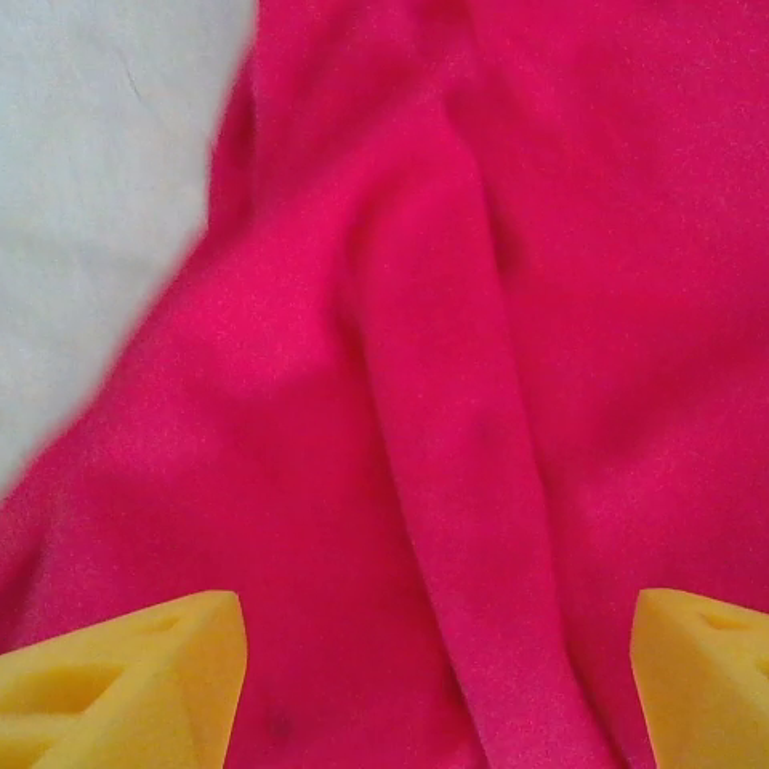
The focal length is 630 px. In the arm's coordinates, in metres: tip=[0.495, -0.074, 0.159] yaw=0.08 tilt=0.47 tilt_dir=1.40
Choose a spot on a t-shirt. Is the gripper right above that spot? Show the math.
T-shirt: pixel (571, 321)
Going straight down, the gripper lands at: (391, 492)
Error right in the image: about 0.064 m
Error up in the image: about 0.058 m
Image right, in the arm's axes = (cos(yaw), sin(yaw)) = (cos(0.08), sin(0.08)) = (0.997, 0.080)
Image up, in the arm's axes = (-sin(yaw), cos(yaw)) = (-0.080, 0.997)
Move = error right * image right + error up * image up = 0.064 * (0.997, 0.080) + 0.058 * (-0.080, 0.997) = (0.059, 0.063) m
New position = tip + move = (0.495, -0.074) + (0.059, 0.063) = (0.554, -0.011) m
Length of the move = sqrt(0.059^2 + 0.063^2) = 0.086 m
Lined up (within 0.02 m)? 0.086 >= 0.02, so no
